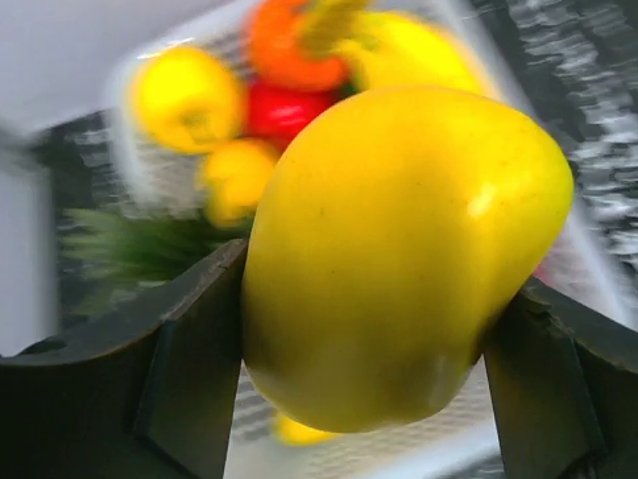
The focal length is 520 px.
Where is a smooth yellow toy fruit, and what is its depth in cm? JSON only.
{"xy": [414, 206], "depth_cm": 9.4}
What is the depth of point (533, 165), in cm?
9.7
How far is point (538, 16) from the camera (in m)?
0.474
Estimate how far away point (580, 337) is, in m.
0.084
